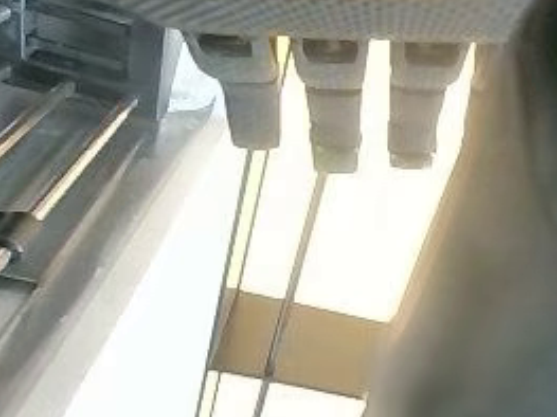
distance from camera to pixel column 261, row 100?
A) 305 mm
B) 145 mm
B
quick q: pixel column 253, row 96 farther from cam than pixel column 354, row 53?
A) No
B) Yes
B
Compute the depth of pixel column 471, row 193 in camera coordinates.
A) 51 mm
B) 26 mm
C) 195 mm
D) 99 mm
A
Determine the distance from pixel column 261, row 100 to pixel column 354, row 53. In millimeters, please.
28 mm
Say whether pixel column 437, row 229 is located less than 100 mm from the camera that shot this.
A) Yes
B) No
A
